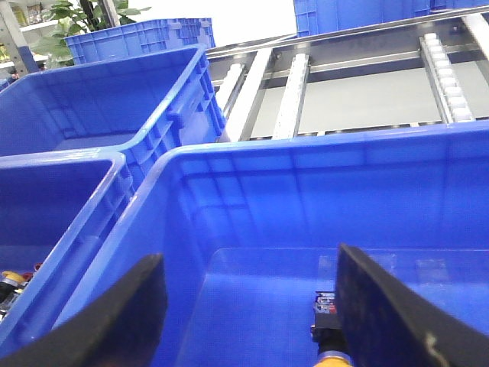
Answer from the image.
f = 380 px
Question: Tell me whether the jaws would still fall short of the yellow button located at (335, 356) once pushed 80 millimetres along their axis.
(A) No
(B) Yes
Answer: (B)

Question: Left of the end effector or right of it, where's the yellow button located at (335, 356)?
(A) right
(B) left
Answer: (A)

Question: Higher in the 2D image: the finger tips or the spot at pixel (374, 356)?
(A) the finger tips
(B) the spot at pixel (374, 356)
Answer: (A)

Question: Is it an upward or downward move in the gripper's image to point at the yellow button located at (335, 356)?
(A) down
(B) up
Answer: (A)

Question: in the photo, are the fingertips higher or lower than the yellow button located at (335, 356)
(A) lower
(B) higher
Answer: (B)

